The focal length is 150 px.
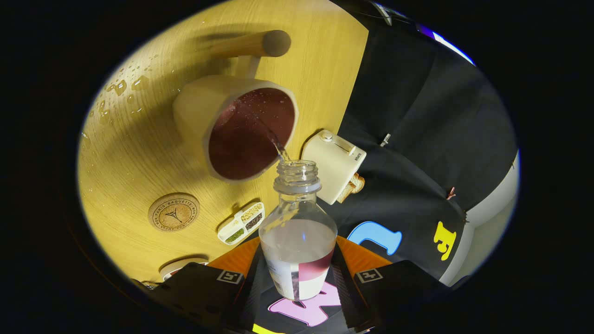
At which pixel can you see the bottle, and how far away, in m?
(298, 241), 0.092 m

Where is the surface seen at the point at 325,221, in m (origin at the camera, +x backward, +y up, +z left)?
(-0.105, -0.040, -0.018)

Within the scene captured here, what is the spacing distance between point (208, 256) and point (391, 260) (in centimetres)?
77.4

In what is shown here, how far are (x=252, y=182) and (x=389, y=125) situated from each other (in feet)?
3.399

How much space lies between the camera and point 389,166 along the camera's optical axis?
911 millimetres

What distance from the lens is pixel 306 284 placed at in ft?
0.331

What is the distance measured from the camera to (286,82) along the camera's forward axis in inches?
8.42

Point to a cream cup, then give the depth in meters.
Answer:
[209, 109], 0.055 meters

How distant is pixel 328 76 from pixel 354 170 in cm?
28.9

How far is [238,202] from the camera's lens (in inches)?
11.91

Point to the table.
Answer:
[139, 153]

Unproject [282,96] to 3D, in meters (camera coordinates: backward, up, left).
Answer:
(-0.085, 0.056, 0.011)

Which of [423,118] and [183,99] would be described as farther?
[423,118]

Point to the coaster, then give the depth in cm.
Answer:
(174, 212), 15.7 cm

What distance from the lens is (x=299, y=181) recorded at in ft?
0.319

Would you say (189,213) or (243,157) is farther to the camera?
(189,213)

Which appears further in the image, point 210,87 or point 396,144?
point 396,144

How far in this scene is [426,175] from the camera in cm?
87.9

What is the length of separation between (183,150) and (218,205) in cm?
15.1

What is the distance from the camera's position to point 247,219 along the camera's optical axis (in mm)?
334

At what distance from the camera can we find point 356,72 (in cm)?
43.1
